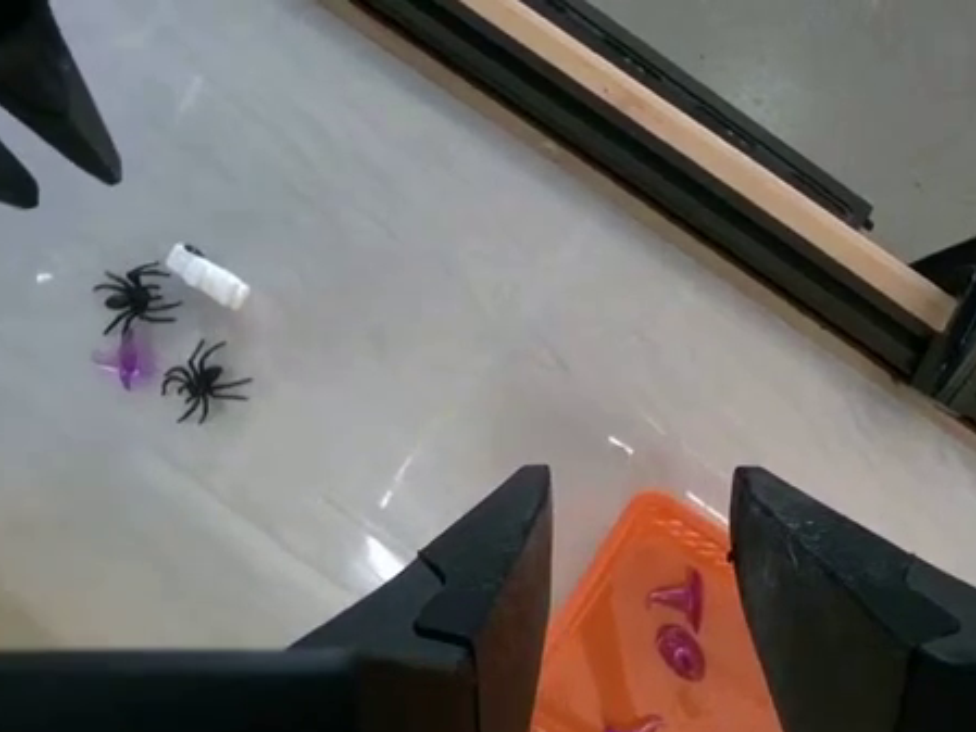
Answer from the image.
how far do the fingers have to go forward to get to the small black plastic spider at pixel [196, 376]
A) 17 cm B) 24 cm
A
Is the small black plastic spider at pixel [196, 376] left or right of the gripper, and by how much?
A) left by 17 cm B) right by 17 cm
A
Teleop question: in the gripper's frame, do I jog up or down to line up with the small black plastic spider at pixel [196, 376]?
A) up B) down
B
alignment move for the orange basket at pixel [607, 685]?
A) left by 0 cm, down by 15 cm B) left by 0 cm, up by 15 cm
A
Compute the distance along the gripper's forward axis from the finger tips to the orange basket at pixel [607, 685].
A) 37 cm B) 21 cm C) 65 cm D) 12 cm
D
